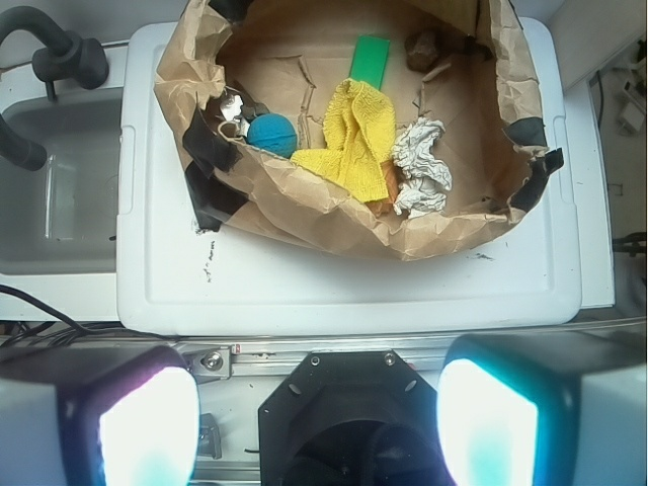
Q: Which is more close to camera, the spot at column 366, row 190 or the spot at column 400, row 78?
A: The spot at column 366, row 190 is in front.
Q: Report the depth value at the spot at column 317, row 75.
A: Roughly 31.8 centimeters from the viewpoint.
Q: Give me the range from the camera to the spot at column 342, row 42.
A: Close to 31.8 centimeters.
